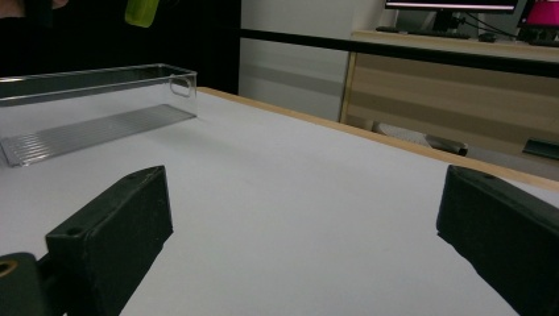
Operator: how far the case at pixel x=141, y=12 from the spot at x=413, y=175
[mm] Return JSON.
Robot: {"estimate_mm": 388}
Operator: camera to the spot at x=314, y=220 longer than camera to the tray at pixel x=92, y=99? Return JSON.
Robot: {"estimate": false}
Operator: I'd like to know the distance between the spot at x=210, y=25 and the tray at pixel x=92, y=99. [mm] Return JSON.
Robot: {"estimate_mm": 1236}
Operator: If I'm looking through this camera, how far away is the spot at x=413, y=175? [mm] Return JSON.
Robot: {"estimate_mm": 347}
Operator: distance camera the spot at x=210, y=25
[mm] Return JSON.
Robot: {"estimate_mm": 1425}
